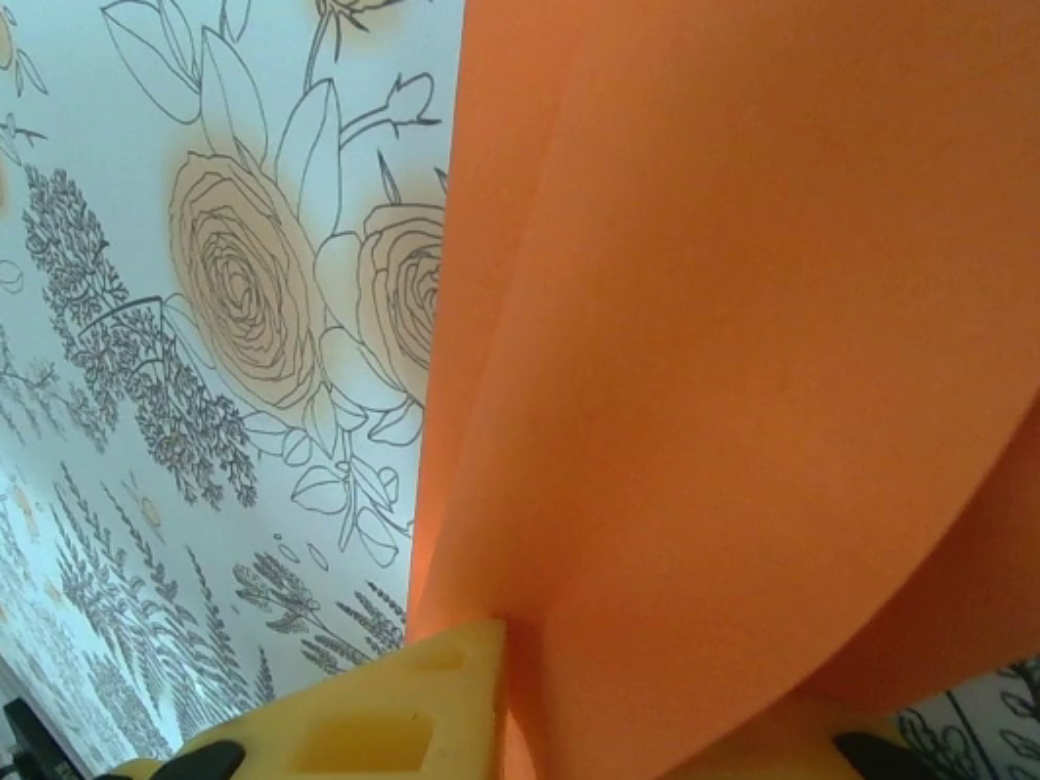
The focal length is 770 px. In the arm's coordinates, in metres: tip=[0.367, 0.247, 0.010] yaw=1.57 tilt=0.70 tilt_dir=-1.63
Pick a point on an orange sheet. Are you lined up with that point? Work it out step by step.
Orange sheet: pixel (800, 171)
Where the gripper would land if lowered vertically: (545, 646)
Error right in the picture ≈ 0.026 m
Error up in the picture ≈ 0.060 m
Picture right, in the arm's axes = (cos(yaw), sin(yaw)) = (cos(1.57), sin(1.57)) = (0.001, 1.000)
Picture up, in the arm's axes = (-sin(yaw), cos(yaw)) = (-1.000, 0.001)
Move = error right × picture right + error up × picture up = 0.026 × (0.001, 1.000) + 0.060 × (-1.000, 0.001) = (-0.060, 0.026) m
Goal = tip + move = (0.367, 0.247) + (-0.060, 0.026) = (0.307, 0.273) m
Length of the move = √((-0.060)² + 0.026²) = 0.065 m
Lined up (within 0.02 m)? 0.065 ≥ 0.02, so no
